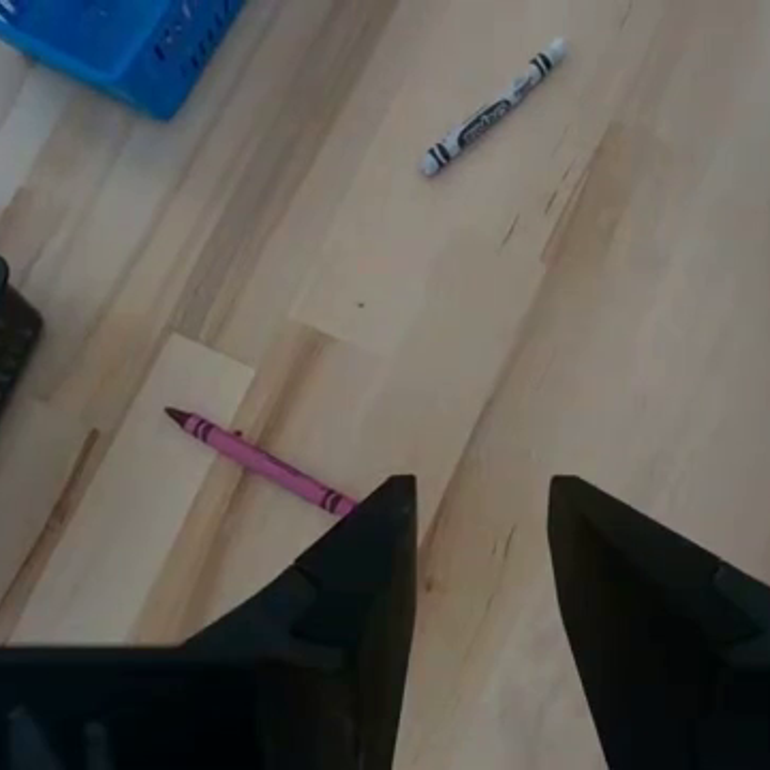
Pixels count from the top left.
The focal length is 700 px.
Query: Is the magenta crayon at (262, 463) within a radius of 40 centimeters around the gripper fingertips? Write 1 for yes and 0 for no.
Result: 1
Query: tool tip to the white crayon at (471, 131), distance please
Result: That's about 22.9 centimeters.
